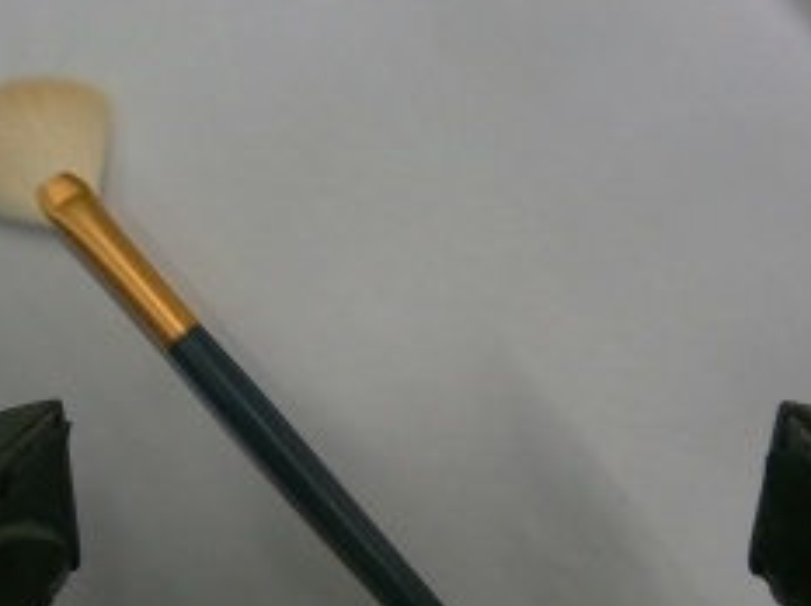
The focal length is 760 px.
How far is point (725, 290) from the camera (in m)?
0.136
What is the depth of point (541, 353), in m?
0.134
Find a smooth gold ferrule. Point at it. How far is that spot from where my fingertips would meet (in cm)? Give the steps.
Where the fingertips would meet: at (399, 444), depth ~ 11.2 cm
Smooth gold ferrule: at (78, 214), depth ~ 13.0 cm
Ahead = object depth - fingertip depth = 13.0 - 11.2 = 1.8 cm
Right of the fingertips ~ -5.4 cm
Down from the fingertips ~ -3.9 cm
Straight-line distance = sqrt(ahead**2 + right**2 + down**2) = sqrt(1.8**2 + (-5.4)**2 + (-3.9)**2) = 6.9 cm
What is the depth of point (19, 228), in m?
0.135
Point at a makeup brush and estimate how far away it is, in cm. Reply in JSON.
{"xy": [19, 148], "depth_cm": 13.4}
